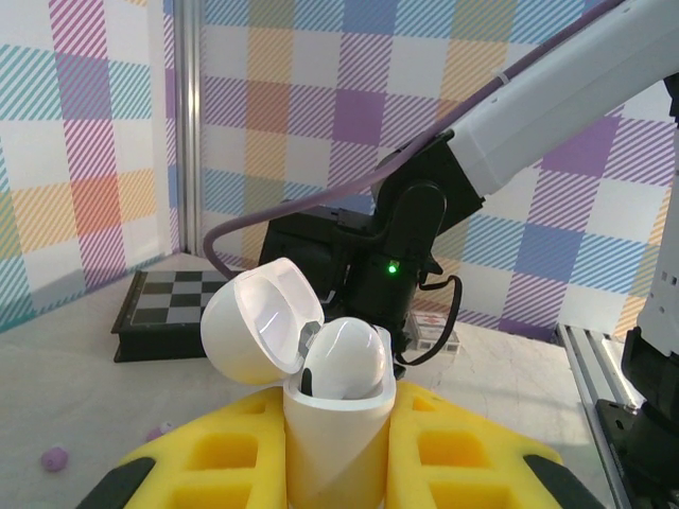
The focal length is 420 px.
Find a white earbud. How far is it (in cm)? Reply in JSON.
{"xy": [345, 363], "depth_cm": 8.4}
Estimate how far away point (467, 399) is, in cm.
49.6
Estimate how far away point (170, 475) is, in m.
0.062
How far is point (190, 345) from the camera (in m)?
0.511
